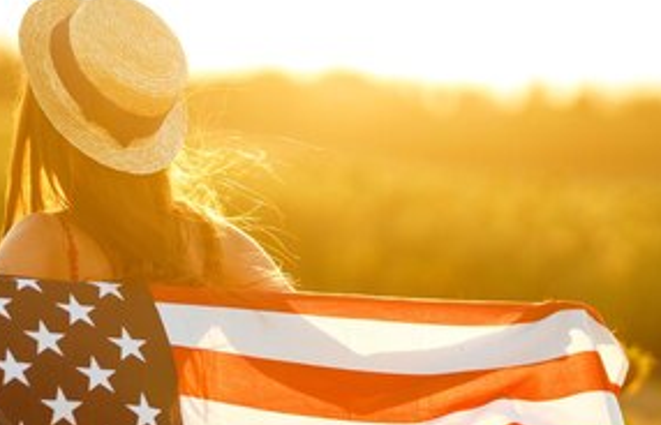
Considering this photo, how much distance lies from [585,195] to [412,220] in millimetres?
6367

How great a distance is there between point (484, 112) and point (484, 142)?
2.04m

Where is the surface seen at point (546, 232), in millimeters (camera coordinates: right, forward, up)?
(1987, 14216, -183)

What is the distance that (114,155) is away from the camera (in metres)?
3.56

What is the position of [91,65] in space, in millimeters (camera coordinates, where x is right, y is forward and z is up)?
(-557, 3518, 343)

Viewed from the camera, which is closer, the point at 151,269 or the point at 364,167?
the point at 151,269

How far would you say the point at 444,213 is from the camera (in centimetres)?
1486

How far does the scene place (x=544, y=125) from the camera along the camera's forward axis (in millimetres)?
41578

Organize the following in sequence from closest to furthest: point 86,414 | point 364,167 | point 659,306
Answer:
point 86,414
point 659,306
point 364,167

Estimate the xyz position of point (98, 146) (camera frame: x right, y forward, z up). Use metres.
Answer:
(-0.55, 3.56, 0.16)

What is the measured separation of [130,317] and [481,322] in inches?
40.1

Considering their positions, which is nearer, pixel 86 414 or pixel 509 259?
pixel 86 414

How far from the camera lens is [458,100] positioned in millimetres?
42042

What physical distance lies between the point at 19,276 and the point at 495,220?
1150cm

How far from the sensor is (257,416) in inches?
140

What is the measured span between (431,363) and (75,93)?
1128 mm

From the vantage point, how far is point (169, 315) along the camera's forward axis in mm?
3540

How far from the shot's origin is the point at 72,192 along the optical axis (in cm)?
361

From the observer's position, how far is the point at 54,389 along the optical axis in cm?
319

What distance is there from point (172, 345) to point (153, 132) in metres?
0.53

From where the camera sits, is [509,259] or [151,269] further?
[509,259]

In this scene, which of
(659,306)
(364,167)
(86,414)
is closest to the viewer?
(86,414)

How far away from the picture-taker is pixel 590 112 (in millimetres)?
42511
